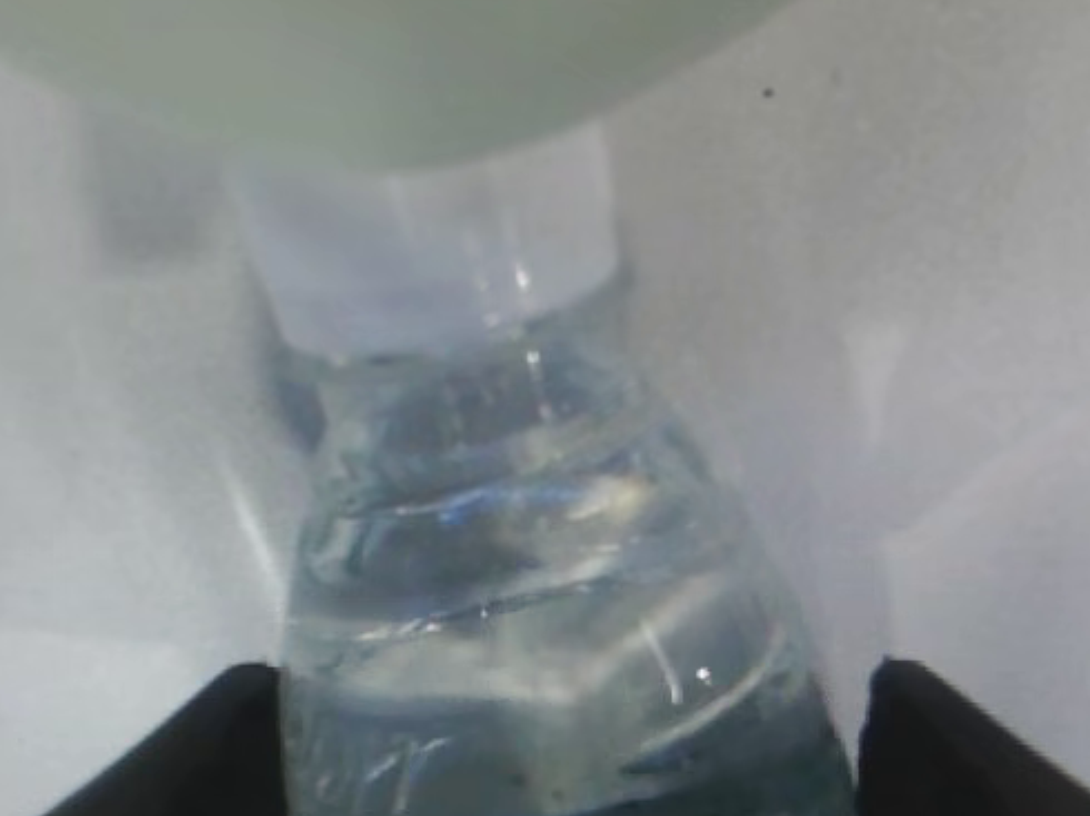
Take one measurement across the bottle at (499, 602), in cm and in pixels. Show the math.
Real size ≈ 6.3 cm
Endpoints: (289, 627), (775, 571)
Size in pixels = sqrt((775 - 289)^2 + (627 - 571)^2) = 489 px
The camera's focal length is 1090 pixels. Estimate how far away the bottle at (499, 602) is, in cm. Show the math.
Depth = focal length * real size / size in pixels = 1090 * 6.3 / 489 = 14.0 cm
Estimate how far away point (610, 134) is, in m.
0.12
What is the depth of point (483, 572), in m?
0.13
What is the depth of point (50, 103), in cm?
11.5
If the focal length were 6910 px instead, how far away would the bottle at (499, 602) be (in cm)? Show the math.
Depth = focal length * real size / size in pixels = 6910 * 6.3 / 489 = 89.0 cm
